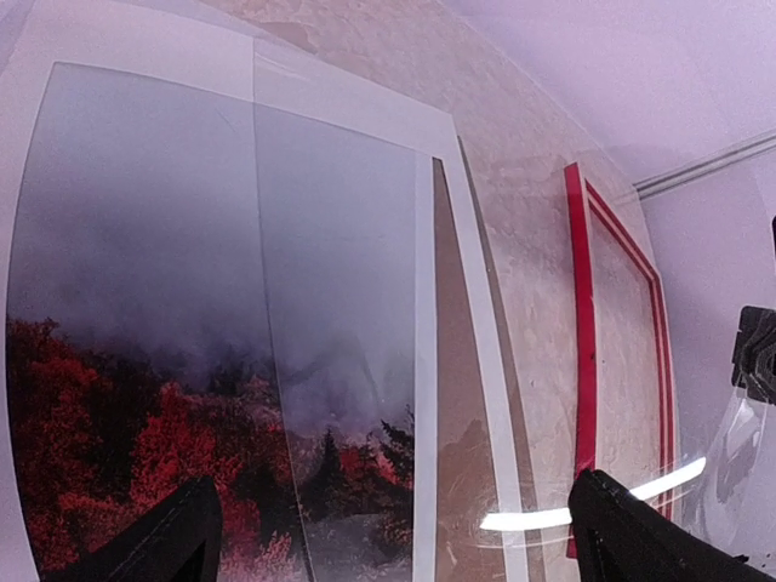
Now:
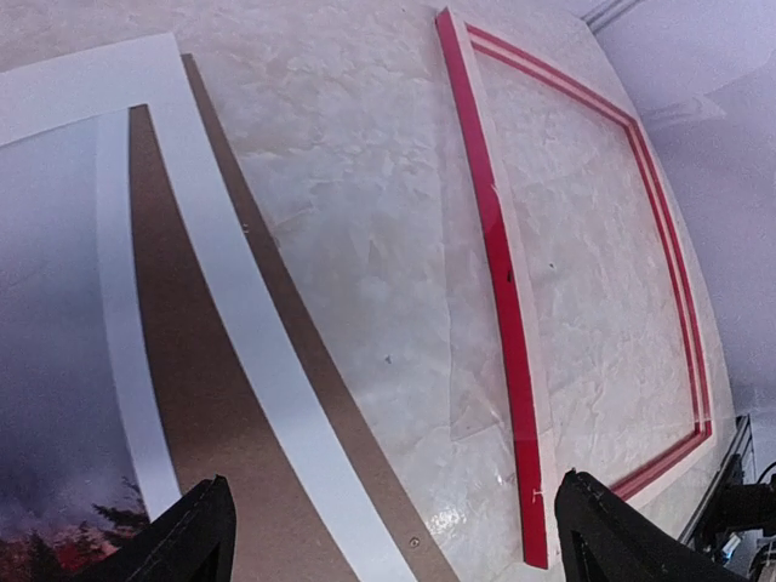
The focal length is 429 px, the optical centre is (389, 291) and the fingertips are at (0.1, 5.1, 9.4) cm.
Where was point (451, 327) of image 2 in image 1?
[558, 377]
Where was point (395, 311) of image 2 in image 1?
[538, 355]
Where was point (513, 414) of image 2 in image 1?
[577, 447]
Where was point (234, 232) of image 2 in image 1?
[483, 271]
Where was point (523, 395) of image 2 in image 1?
[586, 436]
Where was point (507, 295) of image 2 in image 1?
[588, 368]
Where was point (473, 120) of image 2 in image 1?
[584, 248]
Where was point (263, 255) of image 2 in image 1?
[494, 291]
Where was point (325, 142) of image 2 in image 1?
[516, 234]
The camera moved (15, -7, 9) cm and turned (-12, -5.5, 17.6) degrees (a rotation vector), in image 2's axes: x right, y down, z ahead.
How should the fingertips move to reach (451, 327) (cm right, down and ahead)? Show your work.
Match in image 1: (558, 377)
Lens distortion: too large to triangulate
Depth by eye ≈ 24.6 cm
Right of the camera = (x - centre x) * depth / focal length = (451 - 389) * 24.6 / 429 = 3.6 cm
Down from the camera = (y - centre y) * depth / focal length = (327 - 291) * 24.6 / 429 = 2.1 cm
From the fingertips = (right, down, depth) - fingertips = (3.6, 2.1, 24.6) - (0.1, 5.1, 9.4) = (3.5, -3.0, 15.2) cm
Would the fingertips close on that exact spot? no
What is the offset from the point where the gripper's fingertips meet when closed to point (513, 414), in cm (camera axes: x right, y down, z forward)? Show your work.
Match in image 1: (577, 447)
Lens distortion: too large to triangulate
Depth by eye ≈ 25.0 cm
Right of the camera ≈ 7.7 cm
Down from the camera ≈ 7.5 cm
From the fingertips = (right, down, depth) - fingertips = (7.7, 7.5, 25.0) - (0.1, 5.1, 9.4) = (7.6, 2.4, 15.6) cm
Would the fingertips close on that exact spot? no
